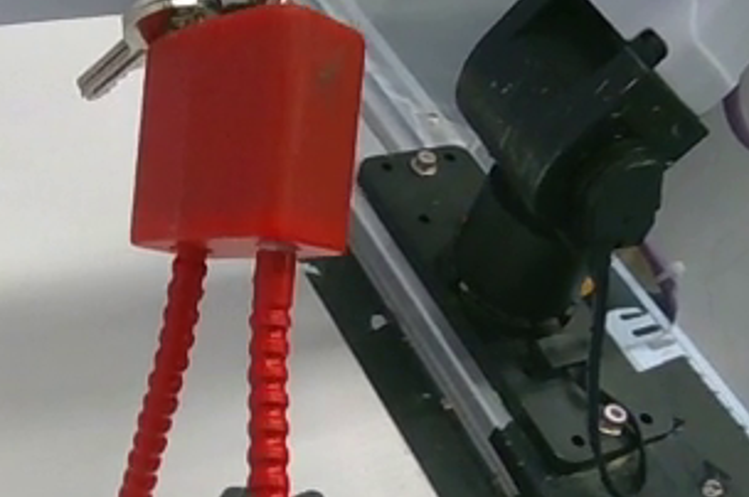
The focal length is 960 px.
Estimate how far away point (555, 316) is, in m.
0.447
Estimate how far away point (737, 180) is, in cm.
57.7
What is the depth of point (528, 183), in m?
0.365
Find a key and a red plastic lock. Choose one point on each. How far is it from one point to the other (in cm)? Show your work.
Key: at (183, 3), depth ≈ 13.8 cm
Red plastic lock: at (255, 89), depth ≈ 12.2 cm
Gap in the image plane ≈ 2.1 cm
Depth gap = 13.8 − 12.2 = 1.6 cm
Distance = √(gap in the image plane² + depth gap²) = √(2.1² + 1.6²) = 2.6 cm
